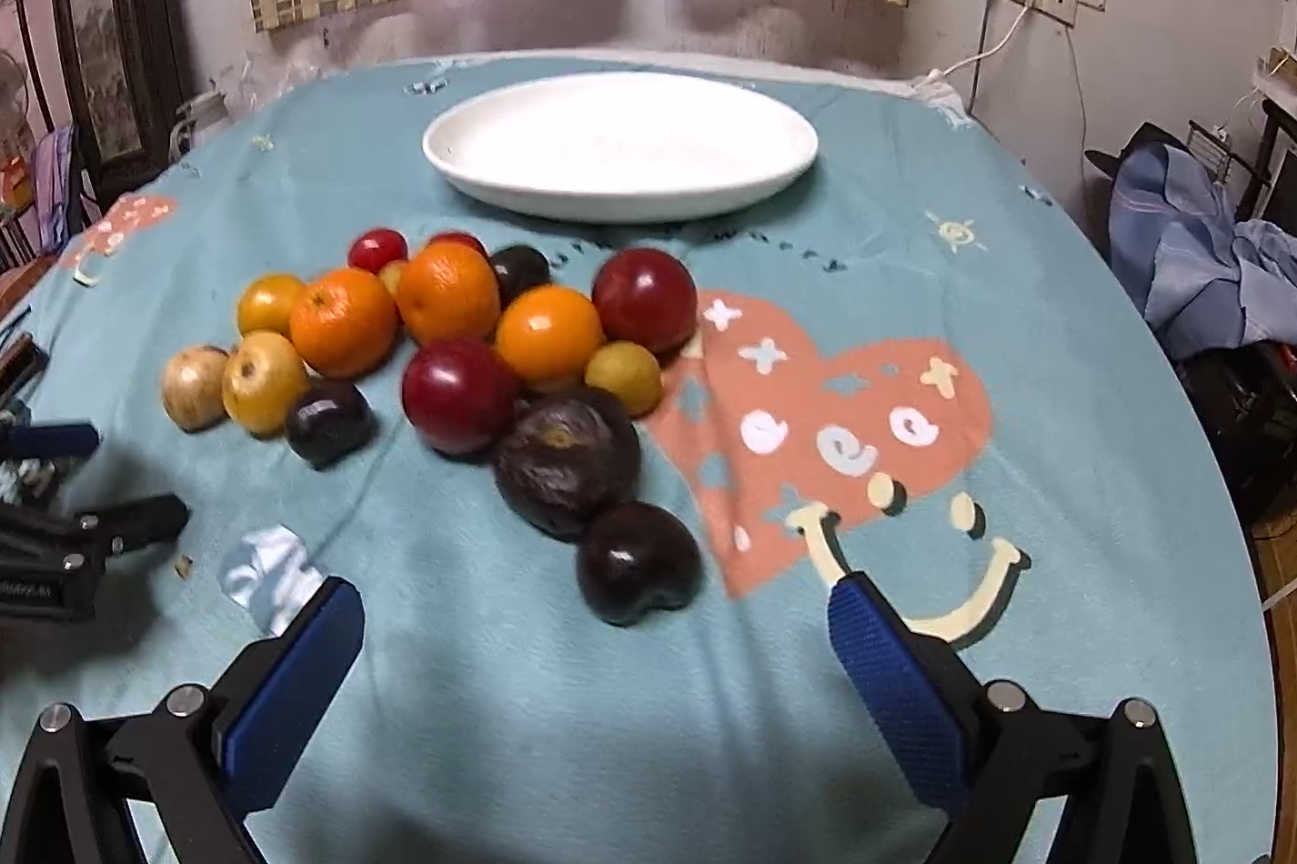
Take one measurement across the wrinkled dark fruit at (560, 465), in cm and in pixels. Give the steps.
Physical size ≈ 4.4 cm
Edge pixels: (508, 503), (628, 417)
Size in the image = √((628 − 508)² + (503 − 417)²) = 148 px
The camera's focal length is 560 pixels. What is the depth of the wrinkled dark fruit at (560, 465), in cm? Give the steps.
Depth = focal length × physical size ÷ size in the image = 560 × 4.4 ÷ 148 = 16.6 cm
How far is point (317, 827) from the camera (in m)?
0.101
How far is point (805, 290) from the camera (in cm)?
24.1
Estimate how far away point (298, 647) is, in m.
0.078
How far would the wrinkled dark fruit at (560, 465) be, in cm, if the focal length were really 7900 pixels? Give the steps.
Depth = focal length × physical size ÷ size in the image = 7900 × 4.4 ÷ 148 = 234.9 cm
